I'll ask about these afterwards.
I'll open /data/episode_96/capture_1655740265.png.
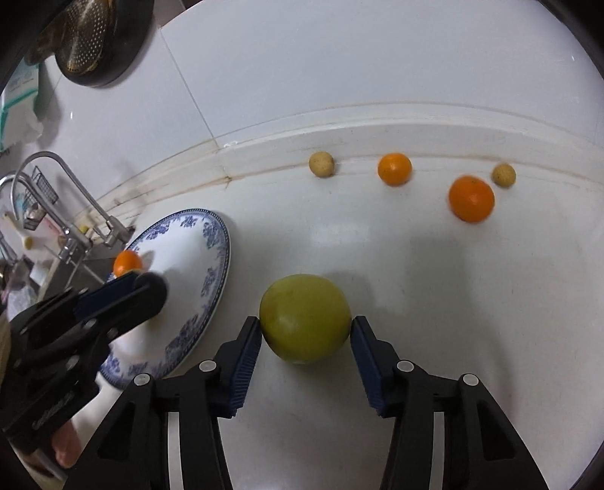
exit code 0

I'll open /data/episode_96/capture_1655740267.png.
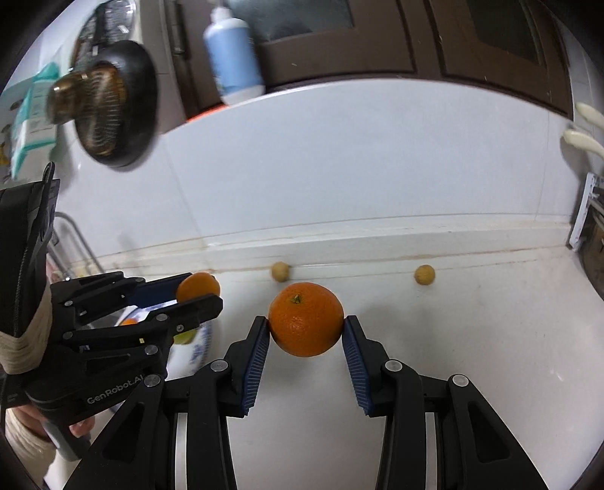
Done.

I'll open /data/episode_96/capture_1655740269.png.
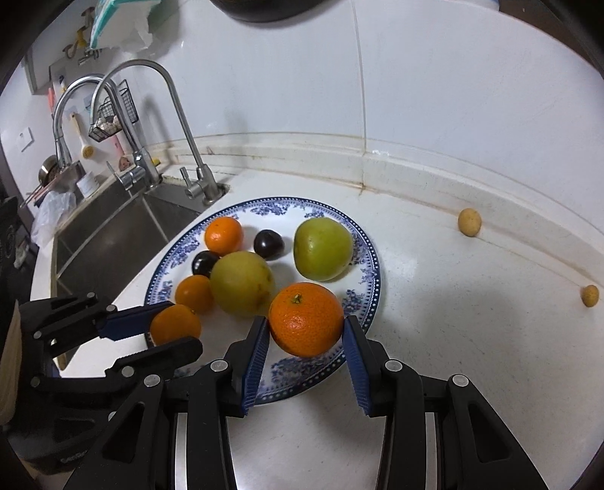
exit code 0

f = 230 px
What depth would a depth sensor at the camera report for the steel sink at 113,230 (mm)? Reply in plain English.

About 364 millimetres.

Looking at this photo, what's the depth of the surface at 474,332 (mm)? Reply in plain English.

Roughly 137 millimetres.

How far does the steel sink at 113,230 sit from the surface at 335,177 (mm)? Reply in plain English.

It comes to 450 millimetres.

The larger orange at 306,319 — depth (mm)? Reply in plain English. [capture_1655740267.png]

The depth is 108 millimetres.

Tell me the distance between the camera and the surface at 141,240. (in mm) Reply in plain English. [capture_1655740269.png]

310 millimetres, roughly.

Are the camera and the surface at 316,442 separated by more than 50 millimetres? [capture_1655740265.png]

yes

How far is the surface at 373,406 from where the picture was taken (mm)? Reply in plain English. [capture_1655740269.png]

About 62 millimetres from the camera.

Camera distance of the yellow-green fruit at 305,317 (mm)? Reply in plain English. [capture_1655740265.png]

Maybe 101 millimetres.

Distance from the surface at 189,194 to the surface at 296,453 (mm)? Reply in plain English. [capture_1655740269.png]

I'd say 339 millimetres.

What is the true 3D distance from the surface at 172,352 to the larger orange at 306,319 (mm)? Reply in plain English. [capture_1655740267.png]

248 millimetres or so.

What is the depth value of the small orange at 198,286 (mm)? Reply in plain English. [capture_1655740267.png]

151 millimetres from the camera.

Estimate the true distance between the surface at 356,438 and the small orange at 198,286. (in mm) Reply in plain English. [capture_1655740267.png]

Looks like 179 millimetres.

